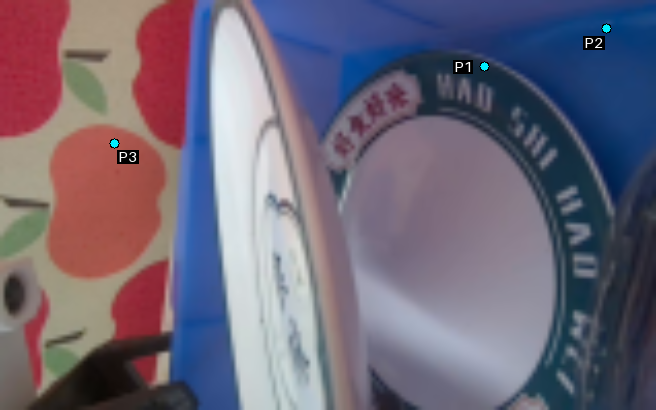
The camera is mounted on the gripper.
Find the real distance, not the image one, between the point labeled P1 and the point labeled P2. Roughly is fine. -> Roughly 5 cm.
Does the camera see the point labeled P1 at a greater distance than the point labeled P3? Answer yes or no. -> No.
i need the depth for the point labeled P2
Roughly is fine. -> Roughly 15 cm.
